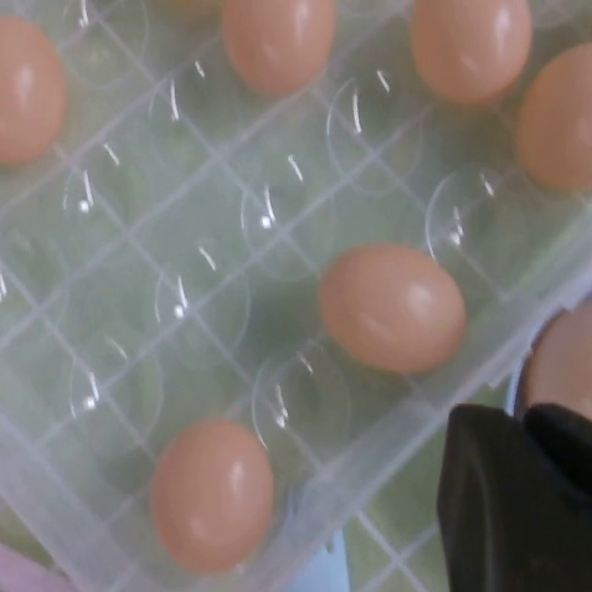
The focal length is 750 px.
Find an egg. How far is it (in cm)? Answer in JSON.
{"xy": [392, 307], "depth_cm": 25.8}
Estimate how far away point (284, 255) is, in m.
0.31
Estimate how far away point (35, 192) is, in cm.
32.4
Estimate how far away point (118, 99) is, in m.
0.33
